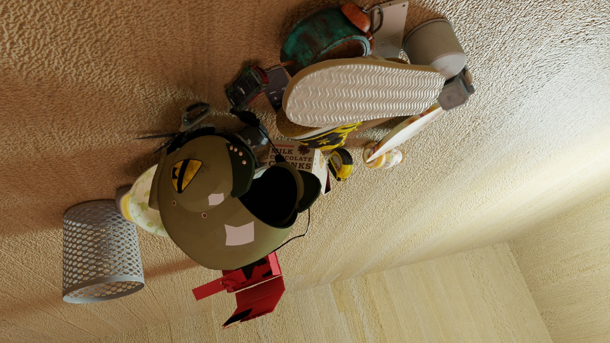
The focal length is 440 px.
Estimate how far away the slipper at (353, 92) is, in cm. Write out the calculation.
Edges: (282, 99), (444, 79)
True span parallel to the image plane ≈ 23.4 cm
Apparent span = √((444 − 282)² + (99 − 79)²) = 163 px
Depth = focal length × true span ÷ apparent span = 440 × 23.4 ÷ 163 = 63.2 cm
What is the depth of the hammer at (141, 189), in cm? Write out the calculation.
Edges: (127, 218), (266, 163)
True span parallel to the image plane ≈ 32.9 cm
Apparent span = √((266 − 127)² + (218 − 163)²) = 149 px
Depth = focal length × true span ÷ apparent span = 440 × 32.9 ÷ 149 = 97.2 cm
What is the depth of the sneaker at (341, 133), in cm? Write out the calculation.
Edges: (276, 123), (407, 63)
True span parallel to the image plane ≈ 25.3 cm
Apparent span = √((407 − 276)² + (123 − 63)²) = 144 px
Depth = focal length × true span ÷ apparent span = 440 × 25.3 ÷ 144 = 77.3 cm
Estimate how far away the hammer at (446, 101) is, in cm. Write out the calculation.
Edges: (320, 149), (471, 77)
True span parallel to the image plane ≈ 32.0 cm
Apparent span = √((471 − 320)² + (149 − 77)²) = 167 px
Depth = focal length × true span ÷ apparent span = 440 × 32.0 ÷ 167 = 84.3 cm
